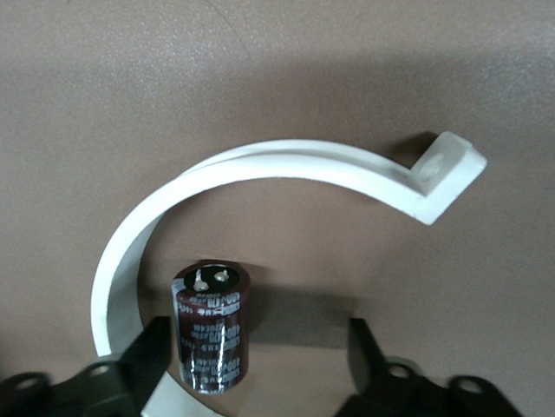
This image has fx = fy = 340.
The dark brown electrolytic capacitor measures 0.027 m across.
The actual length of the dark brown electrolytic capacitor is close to 0.054 m.
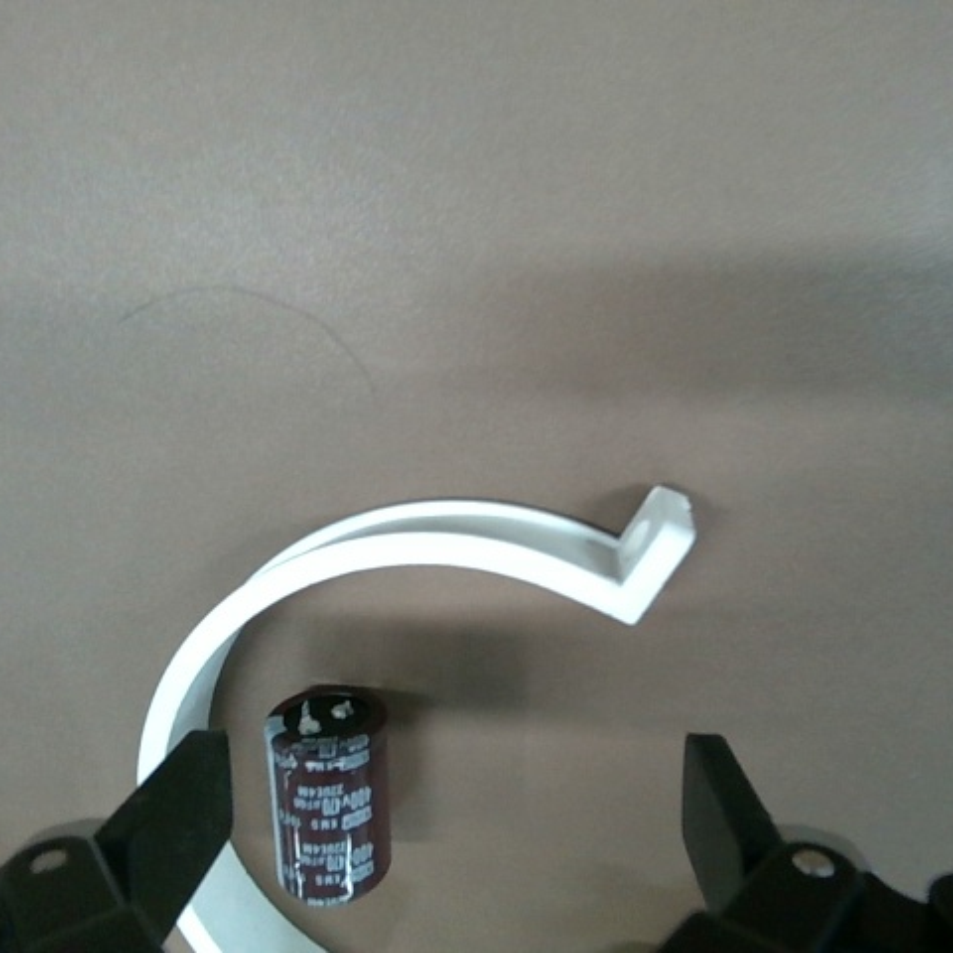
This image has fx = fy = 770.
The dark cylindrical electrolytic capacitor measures 0.028 m across.
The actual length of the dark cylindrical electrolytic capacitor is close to 0.053 m.
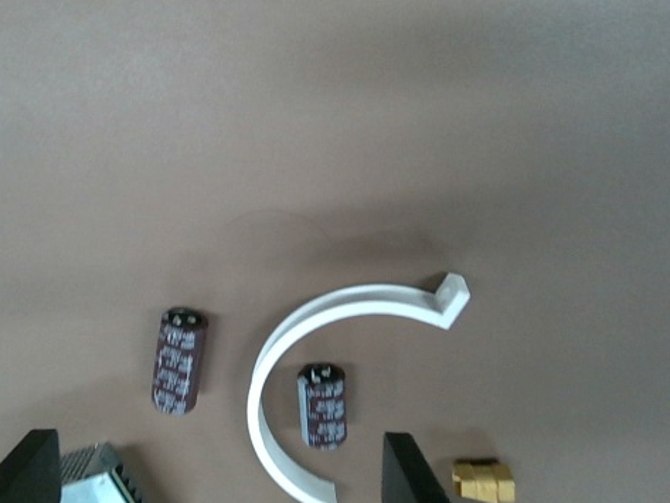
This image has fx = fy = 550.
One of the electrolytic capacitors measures 0.029 m across.
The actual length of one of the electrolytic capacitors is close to 0.068 m.
